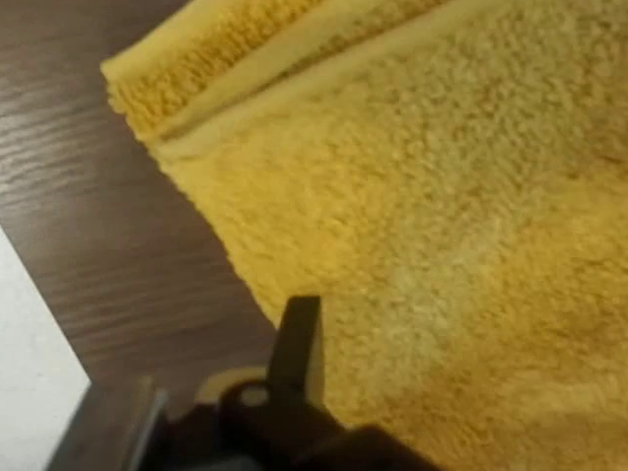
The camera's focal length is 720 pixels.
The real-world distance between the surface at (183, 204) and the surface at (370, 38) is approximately 66 millimeters.
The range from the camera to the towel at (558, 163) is 170 millimeters.
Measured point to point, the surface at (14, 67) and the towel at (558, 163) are 132 millimeters apart.
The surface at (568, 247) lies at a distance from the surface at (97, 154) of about 121 millimeters.
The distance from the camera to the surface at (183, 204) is 193 millimeters.
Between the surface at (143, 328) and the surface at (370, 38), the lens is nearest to the surface at (370, 38).
